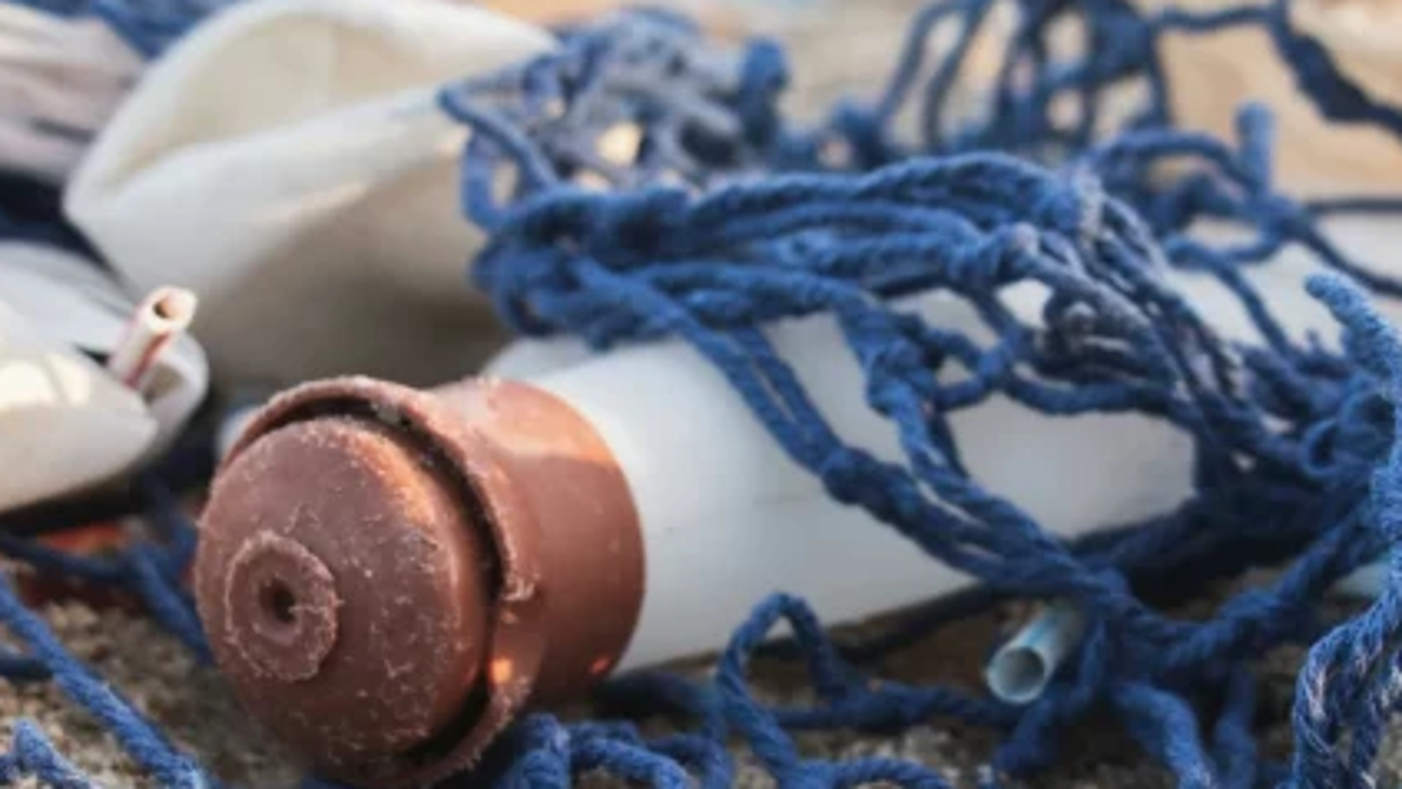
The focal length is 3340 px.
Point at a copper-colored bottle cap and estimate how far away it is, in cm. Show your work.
Pixel: (415, 571)
Endpoints: (207, 628), (634, 512)
Apparent size = √((634 − 207)² + (628 − 512)²) = 442 px
Physical size ≈ 5.1 cm
Distance from the camera = focal length × physical size ÷ apparent size = 3340 × 5.1 ÷ 442 = 38.5 cm
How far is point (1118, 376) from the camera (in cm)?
41.6
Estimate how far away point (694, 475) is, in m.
0.418
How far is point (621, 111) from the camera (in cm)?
49.1
